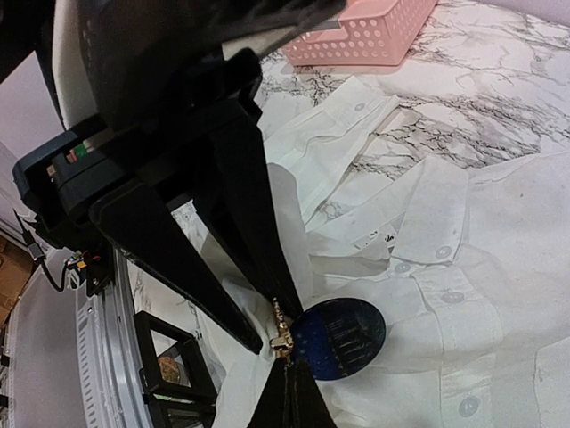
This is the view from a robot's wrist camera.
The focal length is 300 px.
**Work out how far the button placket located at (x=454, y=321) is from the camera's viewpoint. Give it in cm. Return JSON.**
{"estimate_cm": 16.8}

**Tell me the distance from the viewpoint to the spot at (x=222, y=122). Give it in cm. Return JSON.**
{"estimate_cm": 9.8}

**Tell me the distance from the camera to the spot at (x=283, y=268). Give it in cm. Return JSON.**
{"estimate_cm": 11.3}

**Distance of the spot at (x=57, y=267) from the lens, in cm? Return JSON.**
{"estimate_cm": 53.7}

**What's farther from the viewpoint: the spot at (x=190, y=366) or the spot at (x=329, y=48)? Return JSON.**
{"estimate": "spot at (x=329, y=48)"}

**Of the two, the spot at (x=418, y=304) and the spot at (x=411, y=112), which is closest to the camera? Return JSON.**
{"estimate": "spot at (x=418, y=304)"}

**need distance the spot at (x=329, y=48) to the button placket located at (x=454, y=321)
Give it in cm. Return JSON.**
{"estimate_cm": 37.4}

